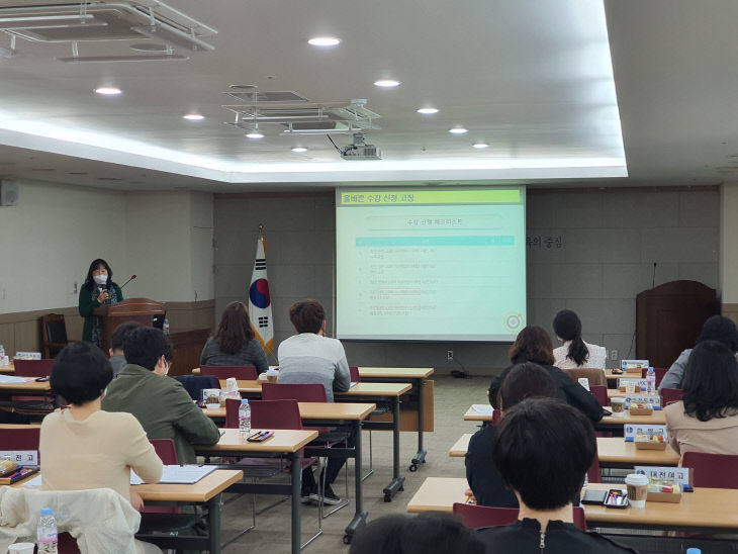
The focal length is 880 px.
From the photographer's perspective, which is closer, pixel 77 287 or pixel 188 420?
pixel 188 420

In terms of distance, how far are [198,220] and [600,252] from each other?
18.9 ft

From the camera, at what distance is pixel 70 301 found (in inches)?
458

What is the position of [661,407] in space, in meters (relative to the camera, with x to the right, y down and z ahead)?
(1.91, 0.85, 5.74)

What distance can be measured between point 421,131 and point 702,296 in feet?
16.7

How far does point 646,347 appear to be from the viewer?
11617mm

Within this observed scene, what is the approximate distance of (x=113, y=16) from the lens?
13.0 feet

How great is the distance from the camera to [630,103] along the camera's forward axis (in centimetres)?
558

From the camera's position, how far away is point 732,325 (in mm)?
5715

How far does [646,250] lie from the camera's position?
39.7 ft

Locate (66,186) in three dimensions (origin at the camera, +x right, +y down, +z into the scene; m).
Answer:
(-4.00, -1.20, 11.62)

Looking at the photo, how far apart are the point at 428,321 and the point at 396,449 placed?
5366mm

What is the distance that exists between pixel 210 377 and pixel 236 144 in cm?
396

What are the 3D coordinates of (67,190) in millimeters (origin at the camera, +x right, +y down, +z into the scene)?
(-3990, -1143, 11633)

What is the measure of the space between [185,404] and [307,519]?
80.4 inches

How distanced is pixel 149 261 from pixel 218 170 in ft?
6.97

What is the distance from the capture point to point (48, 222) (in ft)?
36.7

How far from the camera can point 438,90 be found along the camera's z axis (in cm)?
629

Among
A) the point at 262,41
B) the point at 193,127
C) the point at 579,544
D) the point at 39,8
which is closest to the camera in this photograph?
the point at 579,544

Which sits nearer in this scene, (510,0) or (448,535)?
(448,535)

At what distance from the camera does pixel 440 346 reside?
12.7 meters

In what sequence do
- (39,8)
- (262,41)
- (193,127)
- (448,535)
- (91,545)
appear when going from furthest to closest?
(193,127), (262,41), (39,8), (91,545), (448,535)

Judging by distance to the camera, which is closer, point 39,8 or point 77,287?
point 39,8
